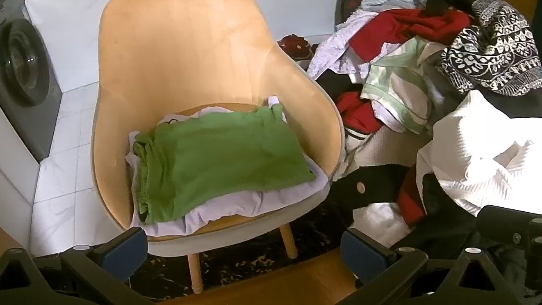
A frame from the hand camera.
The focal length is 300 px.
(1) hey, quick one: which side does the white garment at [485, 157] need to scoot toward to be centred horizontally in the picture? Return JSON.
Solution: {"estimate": "left"}
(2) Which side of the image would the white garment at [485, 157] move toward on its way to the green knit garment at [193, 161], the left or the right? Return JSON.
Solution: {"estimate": "left"}
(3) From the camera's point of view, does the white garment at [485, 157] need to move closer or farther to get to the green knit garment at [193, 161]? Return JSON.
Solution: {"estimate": "farther"}
